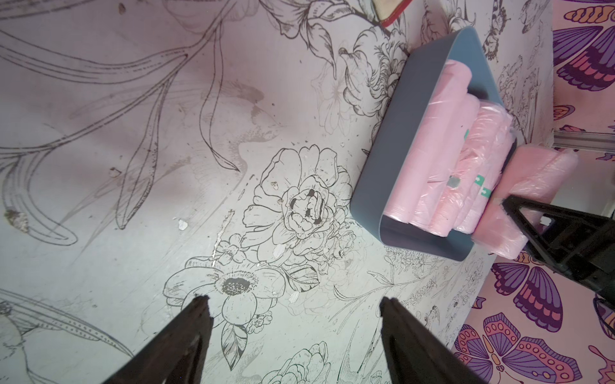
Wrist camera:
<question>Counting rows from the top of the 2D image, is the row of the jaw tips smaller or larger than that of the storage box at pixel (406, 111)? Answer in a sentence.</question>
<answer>The row number is larger for the jaw tips.</answer>
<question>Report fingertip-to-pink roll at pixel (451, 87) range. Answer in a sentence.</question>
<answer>The gap is 195 millimetres.</answer>
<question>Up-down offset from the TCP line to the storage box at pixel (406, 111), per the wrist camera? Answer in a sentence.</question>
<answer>Offset is 60 millimetres up.</answer>
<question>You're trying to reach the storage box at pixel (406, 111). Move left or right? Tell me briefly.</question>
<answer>Right for the storage box at pixel (406, 111).</answer>
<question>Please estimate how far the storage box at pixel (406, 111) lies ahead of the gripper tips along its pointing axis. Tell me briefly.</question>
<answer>133 millimetres in the pointing direction.</answer>
